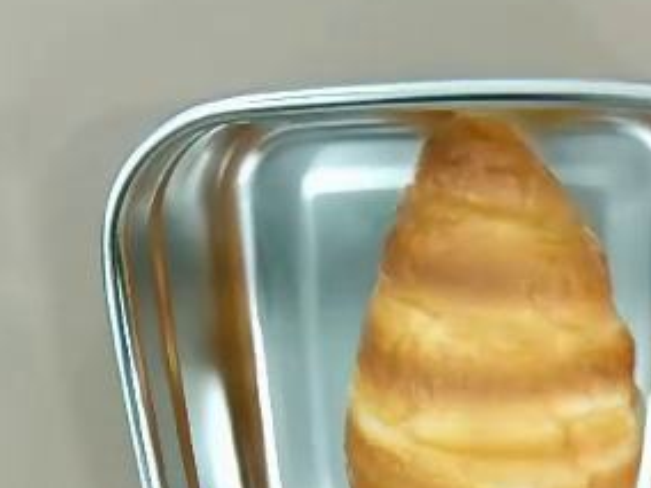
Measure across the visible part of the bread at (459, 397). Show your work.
Physical span ≈ 6.3 cm
Edge pixels: (349, 397), (640, 397)
Apparent span = 640 − 349 = 291 px
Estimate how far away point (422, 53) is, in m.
0.183
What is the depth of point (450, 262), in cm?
16.4
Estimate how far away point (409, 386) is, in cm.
16.7
